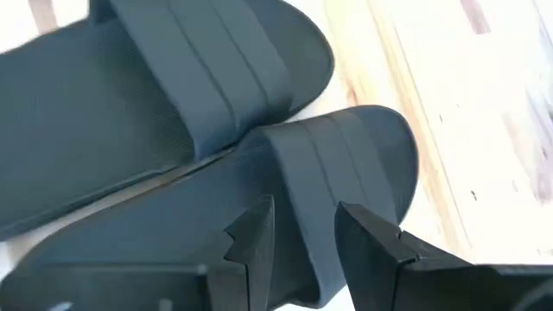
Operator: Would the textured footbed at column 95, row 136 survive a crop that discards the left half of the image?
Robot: No.
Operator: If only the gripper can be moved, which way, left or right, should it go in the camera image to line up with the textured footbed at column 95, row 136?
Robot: Left.
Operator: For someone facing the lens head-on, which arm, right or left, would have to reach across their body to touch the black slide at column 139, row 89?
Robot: Left.
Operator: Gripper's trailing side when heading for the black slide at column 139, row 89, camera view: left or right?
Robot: Right.
